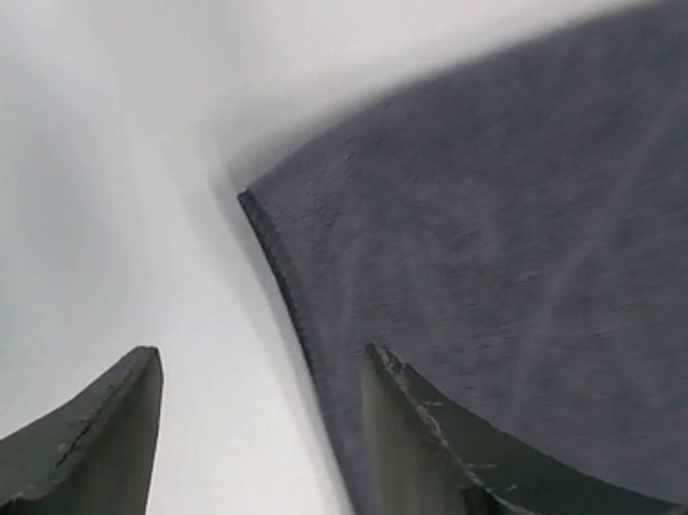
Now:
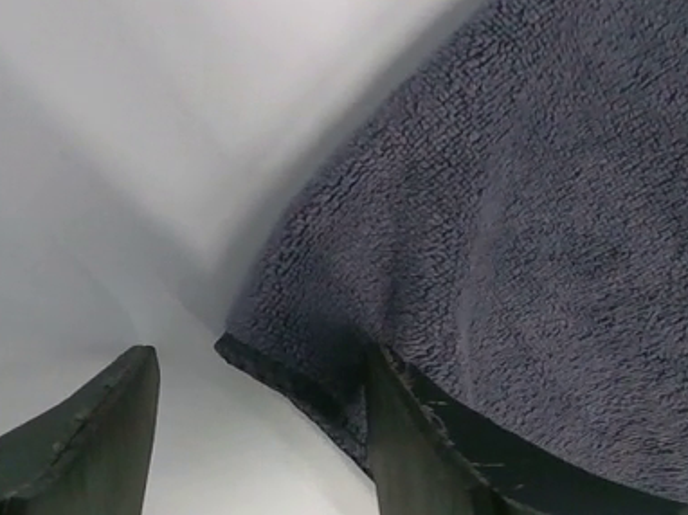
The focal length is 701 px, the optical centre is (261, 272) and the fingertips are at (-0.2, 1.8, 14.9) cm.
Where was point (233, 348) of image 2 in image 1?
[248, 201]
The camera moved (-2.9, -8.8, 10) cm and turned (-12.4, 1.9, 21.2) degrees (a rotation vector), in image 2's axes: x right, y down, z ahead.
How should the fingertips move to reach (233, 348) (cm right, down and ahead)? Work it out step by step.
Same point in image 1: (248, 201)
Lens distortion: small
Corrected for the turn = (248, 201) rotated by (12.4, -1.9, -21.2) degrees = (169, 60)
Parallax in y = 60 - 348 = -288 px
Pixels from centre = 60 - 272 = -212 px
Depth = (focal length * move down - pixels from centre * move ahead) / parallax = (701 * (-8.8) - (-212) * 10) / (-288) = (-6168.8 - (-2120)) / (-288) = -4048.8 / (-288) = 14.1 cm
Right of the camera = (x - centre x) * depth / focal length = (233 - 261) * 14.1 / 701 = -0.6 cm
Down from the camera = (y - centre y) * depth / focal length = (348 - 272) * 14.1 / 701 = 1.5 cm
Offset = (right, down, depth) - fingertips = (-0.6, 1.5, 14.1) - (-0.2, 1.8, 14.9) = (-0.4, -0.3, -0.8) cm
Would closing now pinch that exact spot? yes
